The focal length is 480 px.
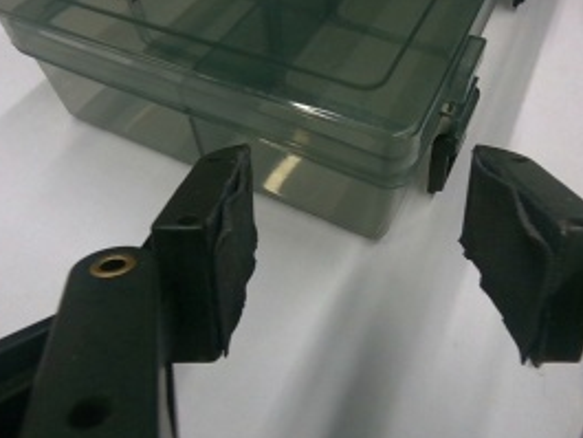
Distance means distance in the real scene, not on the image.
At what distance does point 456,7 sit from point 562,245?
0.177 meters

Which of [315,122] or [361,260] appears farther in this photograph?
[361,260]

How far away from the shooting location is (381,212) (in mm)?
135

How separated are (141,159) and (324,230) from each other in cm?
7.1

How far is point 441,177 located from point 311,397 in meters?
0.075

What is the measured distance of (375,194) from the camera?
12.9 cm

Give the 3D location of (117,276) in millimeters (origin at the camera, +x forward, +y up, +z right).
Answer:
(74, -8, -26)

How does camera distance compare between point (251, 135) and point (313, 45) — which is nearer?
point (251, 135)

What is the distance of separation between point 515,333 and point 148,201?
0.397ft

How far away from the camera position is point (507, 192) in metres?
0.083

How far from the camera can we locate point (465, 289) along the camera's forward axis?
138mm

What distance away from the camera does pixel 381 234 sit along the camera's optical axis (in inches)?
5.74

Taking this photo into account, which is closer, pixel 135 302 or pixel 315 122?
pixel 135 302

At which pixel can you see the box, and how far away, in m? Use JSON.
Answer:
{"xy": [245, 27], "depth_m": 0.153}

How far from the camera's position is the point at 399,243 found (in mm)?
148

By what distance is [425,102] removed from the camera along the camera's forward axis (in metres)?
0.112

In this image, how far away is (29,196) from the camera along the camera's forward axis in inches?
6.53

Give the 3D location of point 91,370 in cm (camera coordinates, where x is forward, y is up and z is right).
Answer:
(5.7, -1.7, -2.3)
